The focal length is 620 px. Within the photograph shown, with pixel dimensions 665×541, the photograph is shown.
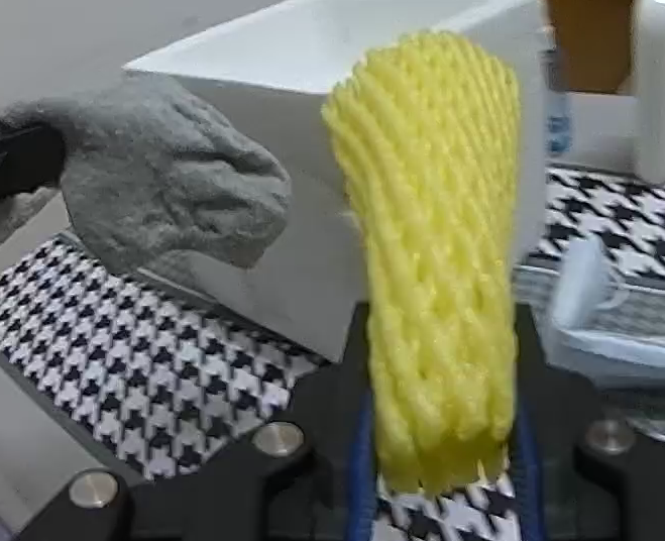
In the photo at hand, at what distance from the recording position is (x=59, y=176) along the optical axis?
0.194 meters

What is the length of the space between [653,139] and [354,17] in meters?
0.229

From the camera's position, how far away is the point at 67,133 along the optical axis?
0.622ft

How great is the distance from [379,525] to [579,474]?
0.648ft

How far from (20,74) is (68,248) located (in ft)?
2.564

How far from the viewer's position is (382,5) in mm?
376

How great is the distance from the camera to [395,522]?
0.827ft

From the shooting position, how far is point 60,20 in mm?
1122

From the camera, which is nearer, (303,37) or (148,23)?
(303,37)

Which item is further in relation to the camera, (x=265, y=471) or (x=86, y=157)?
(x=86, y=157)

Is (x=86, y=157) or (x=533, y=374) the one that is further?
(x=86, y=157)

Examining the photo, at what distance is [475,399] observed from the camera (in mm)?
95

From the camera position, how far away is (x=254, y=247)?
225 mm

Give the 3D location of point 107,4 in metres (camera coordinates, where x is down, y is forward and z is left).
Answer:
(-0.547, 1.197, 0.512)

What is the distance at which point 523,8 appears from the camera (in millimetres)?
296

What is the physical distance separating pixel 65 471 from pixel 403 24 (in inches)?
13.33

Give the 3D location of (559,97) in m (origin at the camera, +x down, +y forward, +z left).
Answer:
(-0.139, 0.465, -0.184)

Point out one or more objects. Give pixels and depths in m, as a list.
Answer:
- light blue folded cloth (643, 343): 0.240 m
- white squeeze bottle (663, 81): 0.359 m
